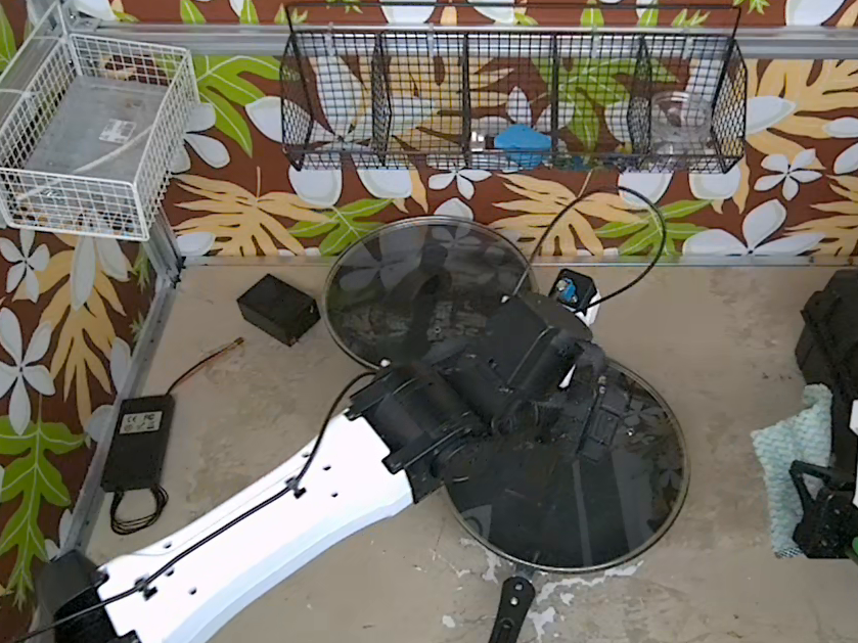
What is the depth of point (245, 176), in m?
1.138
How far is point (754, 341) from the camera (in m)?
1.135
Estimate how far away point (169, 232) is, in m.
1.220
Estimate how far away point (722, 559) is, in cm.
92.2
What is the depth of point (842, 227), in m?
1.224
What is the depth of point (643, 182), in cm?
115.7
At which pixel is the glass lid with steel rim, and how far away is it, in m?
(531, 496), 0.777 m
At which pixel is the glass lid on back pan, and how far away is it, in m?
(410, 296), 0.954 m
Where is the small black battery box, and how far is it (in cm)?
(275, 307), 113.1 cm
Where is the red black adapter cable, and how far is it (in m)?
(121, 529), 0.927 m
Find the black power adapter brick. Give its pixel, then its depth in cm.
(136, 456), 98.5 cm
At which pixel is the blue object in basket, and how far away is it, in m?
(521, 142), 0.959 m
